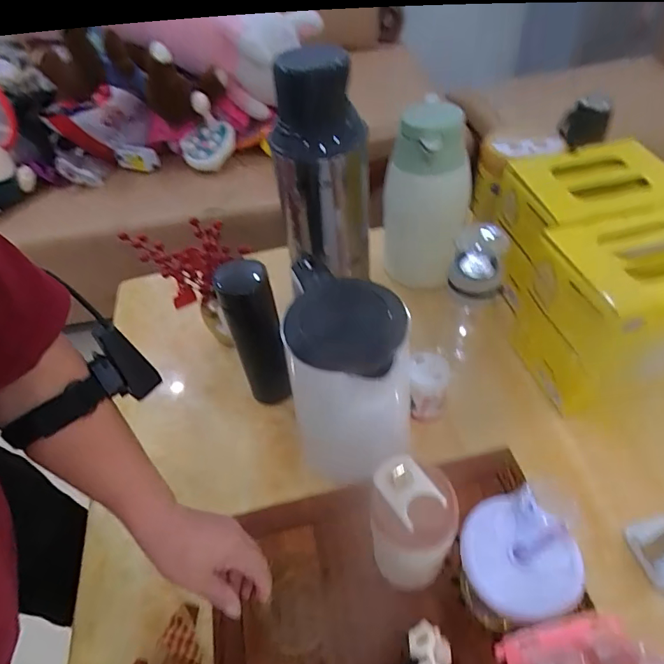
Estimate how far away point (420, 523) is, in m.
0.43
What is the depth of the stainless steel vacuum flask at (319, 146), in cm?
65.1
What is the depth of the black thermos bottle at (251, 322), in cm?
59.1
